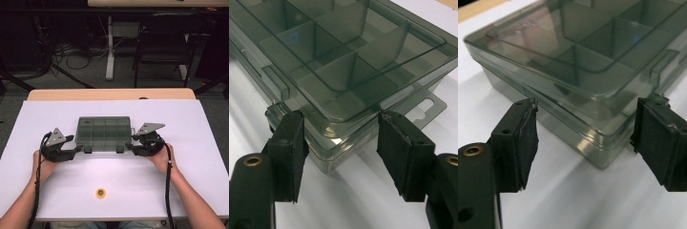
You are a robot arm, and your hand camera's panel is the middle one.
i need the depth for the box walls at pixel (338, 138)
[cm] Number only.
8.8

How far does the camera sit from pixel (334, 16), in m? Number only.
0.182

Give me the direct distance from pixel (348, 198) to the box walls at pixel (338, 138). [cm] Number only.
6.1

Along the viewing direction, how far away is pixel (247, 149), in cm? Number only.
14.2

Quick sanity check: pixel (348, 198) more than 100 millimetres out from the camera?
Yes.

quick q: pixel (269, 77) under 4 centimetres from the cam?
No.

